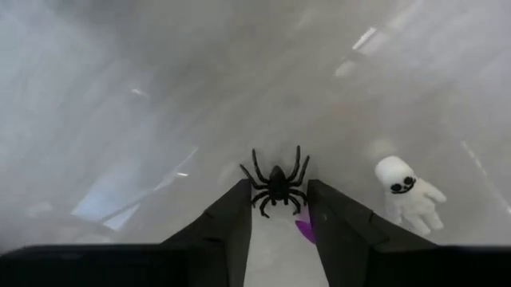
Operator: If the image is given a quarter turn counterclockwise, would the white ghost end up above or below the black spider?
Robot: above
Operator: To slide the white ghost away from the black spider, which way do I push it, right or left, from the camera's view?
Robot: right
